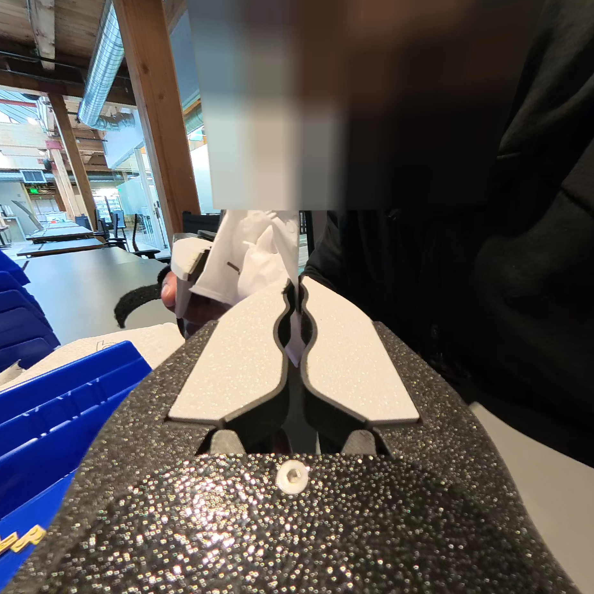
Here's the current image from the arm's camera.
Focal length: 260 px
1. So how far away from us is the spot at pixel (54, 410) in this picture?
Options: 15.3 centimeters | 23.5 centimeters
23.5 centimeters
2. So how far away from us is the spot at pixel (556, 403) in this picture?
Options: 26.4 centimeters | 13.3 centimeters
26.4 centimeters
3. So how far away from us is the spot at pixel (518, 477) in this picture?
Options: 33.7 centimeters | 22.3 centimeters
22.3 centimeters
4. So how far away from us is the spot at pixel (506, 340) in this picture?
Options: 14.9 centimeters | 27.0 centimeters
27.0 centimeters
